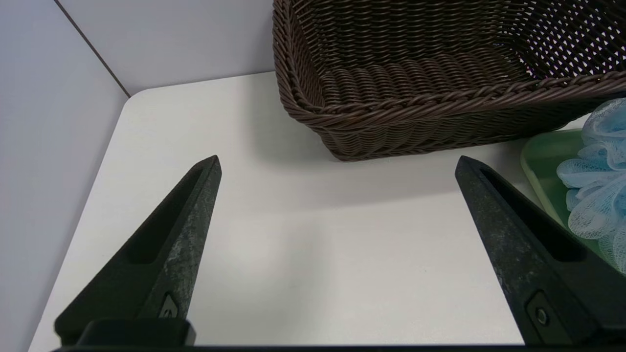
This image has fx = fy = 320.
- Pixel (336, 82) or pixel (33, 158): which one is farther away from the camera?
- Pixel (336, 82).
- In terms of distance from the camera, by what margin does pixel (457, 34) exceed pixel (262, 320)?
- ~0.120 m.
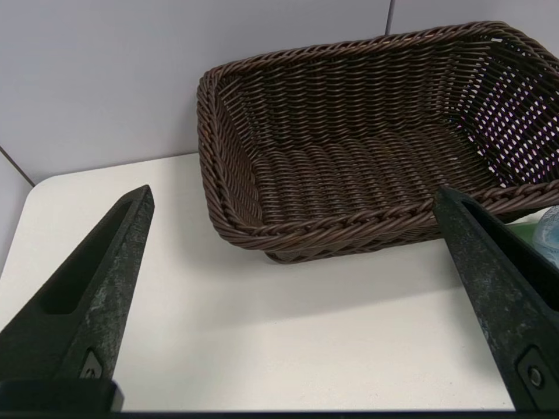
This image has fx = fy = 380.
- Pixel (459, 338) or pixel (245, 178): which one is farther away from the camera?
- Pixel (245, 178).
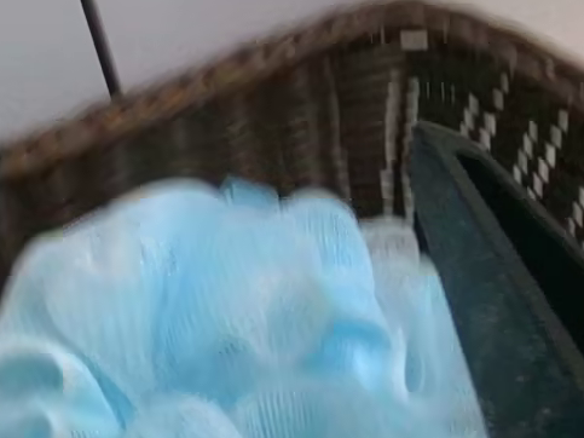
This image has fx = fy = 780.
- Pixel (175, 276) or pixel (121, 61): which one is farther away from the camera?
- Pixel (121, 61).
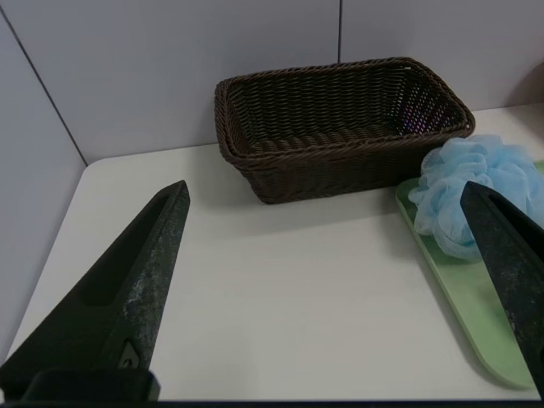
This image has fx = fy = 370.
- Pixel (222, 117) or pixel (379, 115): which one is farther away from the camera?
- Pixel (379, 115).
